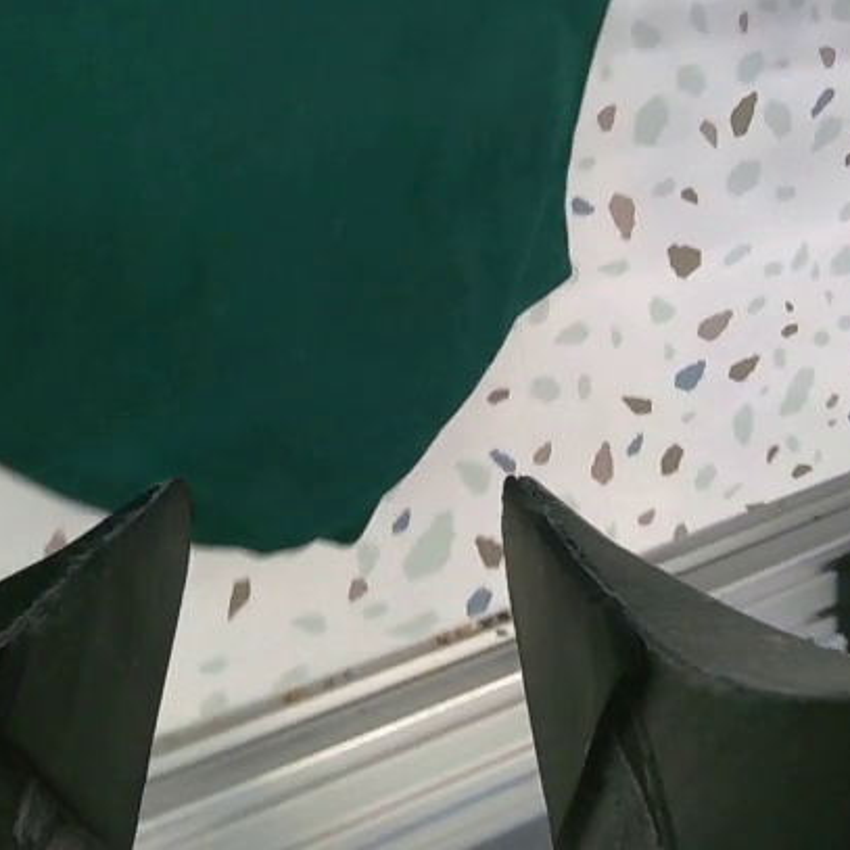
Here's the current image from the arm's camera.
- Under 85 mm from my fingertips to the green cloth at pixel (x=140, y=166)? Write 1 for yes and 0 for no.
- 0
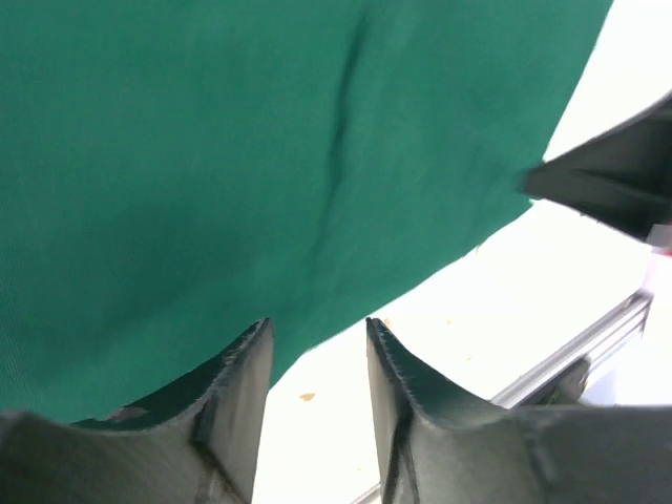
- Under 210 mm from my fingertips to the green cloth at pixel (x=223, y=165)? Write 1 for yes and 0 for no.
- 1
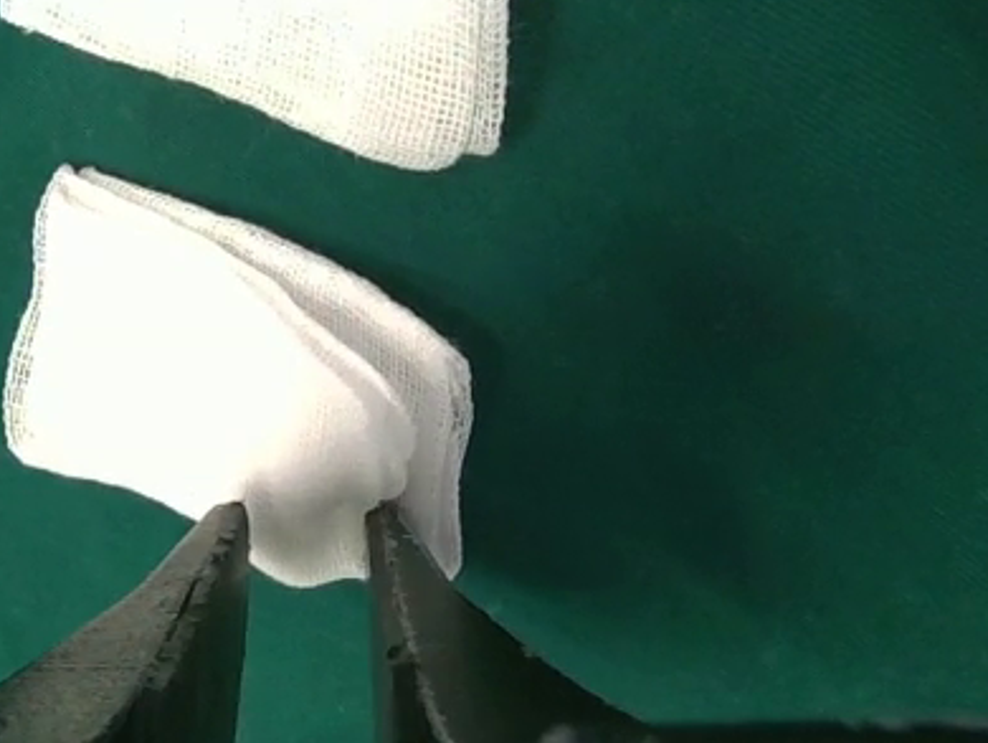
- Under 200 mm from my fingertips to the dark green cloth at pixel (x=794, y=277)? Write 1 for yes and 0 for no.
- 1
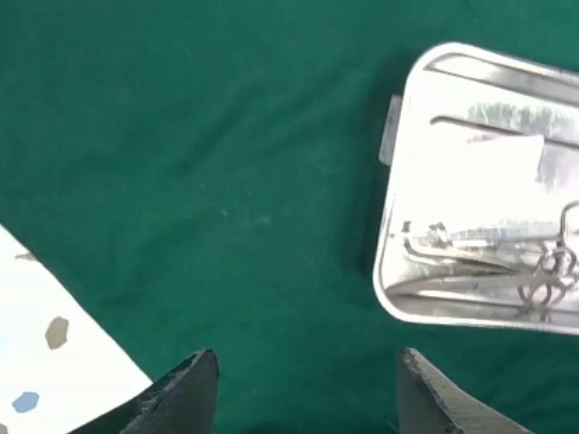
- Under 110 mm from my fingertips to the green cloth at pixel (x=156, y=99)? Write 1 for yes and 0 for no.
- 0
